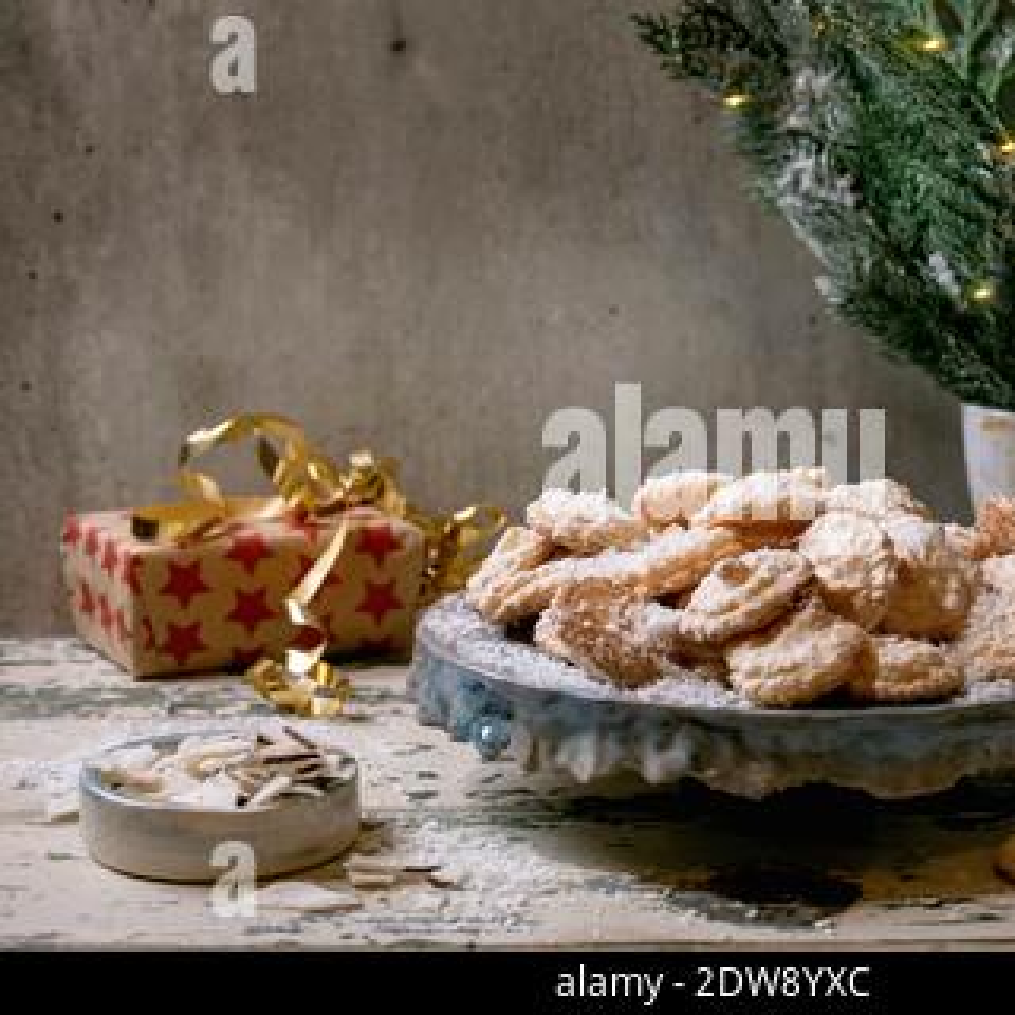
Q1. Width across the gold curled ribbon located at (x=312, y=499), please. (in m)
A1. 0.124 meters.

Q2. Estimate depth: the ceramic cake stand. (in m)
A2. 1.078 meters.

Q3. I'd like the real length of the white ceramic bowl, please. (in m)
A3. 0.096 meters.

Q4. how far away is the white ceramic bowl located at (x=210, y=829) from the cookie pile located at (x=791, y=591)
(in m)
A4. 0.216 meters.

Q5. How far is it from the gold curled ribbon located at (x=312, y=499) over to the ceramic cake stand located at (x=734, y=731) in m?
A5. 0.354 meters.

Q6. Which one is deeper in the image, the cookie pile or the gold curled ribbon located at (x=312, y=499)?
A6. The gold curled ribbon.

